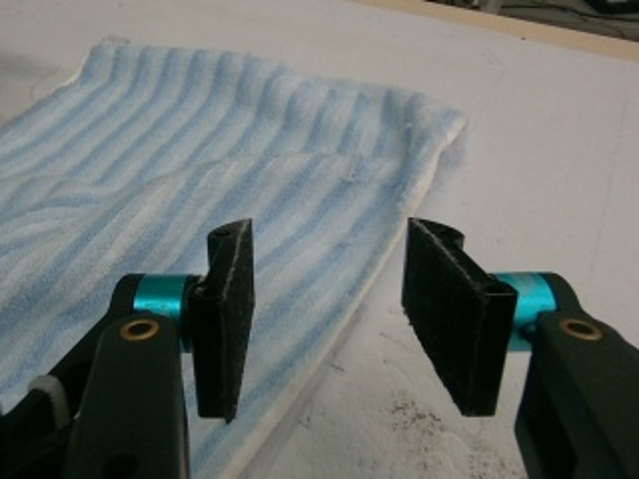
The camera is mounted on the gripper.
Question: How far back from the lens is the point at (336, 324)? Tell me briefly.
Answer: Roughly 17.3 centimetres from the viewpoint.

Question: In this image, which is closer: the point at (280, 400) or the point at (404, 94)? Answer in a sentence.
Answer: The point at (280, 400) is closer.

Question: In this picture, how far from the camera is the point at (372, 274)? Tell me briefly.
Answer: Looks like 18.9 centimetres.

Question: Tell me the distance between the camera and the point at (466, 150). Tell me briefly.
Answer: 24.1 centimetres or so.

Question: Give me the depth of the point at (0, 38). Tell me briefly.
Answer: Maybe 33.0 centimetres.

